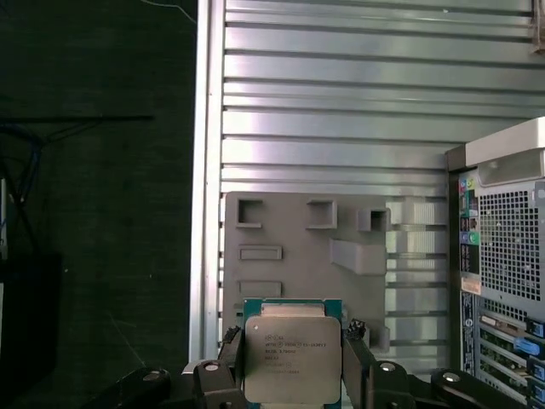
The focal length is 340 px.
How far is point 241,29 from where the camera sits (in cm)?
46.6

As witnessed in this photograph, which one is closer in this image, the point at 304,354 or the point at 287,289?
the point at 304,354

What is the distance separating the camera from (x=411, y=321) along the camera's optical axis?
46.1 cm

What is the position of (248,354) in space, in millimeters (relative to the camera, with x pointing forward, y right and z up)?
(150, -10, -65)

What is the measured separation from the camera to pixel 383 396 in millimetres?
93

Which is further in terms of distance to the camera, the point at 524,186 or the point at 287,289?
the point at 287,289

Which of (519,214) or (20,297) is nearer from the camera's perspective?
(519,214)

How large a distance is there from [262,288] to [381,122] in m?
0.281

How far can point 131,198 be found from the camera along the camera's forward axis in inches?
49.52

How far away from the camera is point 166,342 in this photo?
1.237 m

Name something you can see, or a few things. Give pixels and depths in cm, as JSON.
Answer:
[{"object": "cpu", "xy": [291, 365], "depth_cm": 14.9}, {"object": "grey holder block", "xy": [298, 247], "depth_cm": 44.9}]

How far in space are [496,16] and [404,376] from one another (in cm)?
58.5

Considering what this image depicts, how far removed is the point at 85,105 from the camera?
1261 millimetres

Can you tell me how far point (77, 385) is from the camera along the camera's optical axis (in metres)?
1.216

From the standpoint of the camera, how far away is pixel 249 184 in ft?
1.505

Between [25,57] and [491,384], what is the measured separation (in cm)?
167.5

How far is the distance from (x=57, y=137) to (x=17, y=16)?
0.540 metres

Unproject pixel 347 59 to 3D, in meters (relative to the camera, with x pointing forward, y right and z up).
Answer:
(0.472, 0.108, 0.211)
